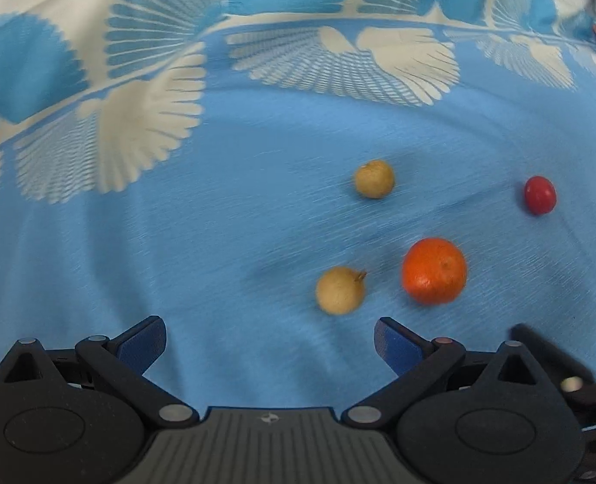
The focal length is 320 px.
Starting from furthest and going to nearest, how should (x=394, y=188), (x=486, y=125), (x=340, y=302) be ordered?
(x=486, y=125) > (x=394, y=188) > (x=340, y=302)

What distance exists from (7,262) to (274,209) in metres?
0.232

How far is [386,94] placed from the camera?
0.262 metres

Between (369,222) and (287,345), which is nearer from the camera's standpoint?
(287,345)

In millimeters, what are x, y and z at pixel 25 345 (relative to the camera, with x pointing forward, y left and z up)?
(71, 86, -34)

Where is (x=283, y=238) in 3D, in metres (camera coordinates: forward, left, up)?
(0.197, 0.009, 0.002)

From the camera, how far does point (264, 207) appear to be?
208mm

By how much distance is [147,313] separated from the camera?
0.174 metres

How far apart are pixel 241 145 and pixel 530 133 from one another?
275mm

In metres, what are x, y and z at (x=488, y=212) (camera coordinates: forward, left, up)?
(0.201, -0.137, 0.021)

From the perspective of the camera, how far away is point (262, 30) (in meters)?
0.268

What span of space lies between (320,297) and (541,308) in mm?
151

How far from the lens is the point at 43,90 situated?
0.244 m

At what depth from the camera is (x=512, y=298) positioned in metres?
0.169

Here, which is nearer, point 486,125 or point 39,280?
point 39,280

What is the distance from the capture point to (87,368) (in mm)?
70

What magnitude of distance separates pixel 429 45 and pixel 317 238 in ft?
0.988

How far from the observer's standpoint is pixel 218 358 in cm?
16.2

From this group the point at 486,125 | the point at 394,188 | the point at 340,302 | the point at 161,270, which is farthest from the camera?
the point at 486,125

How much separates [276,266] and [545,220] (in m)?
0.211

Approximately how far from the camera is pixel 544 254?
0.184m

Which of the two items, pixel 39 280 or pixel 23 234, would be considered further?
pixel 23 234

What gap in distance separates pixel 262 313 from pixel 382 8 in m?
0.345
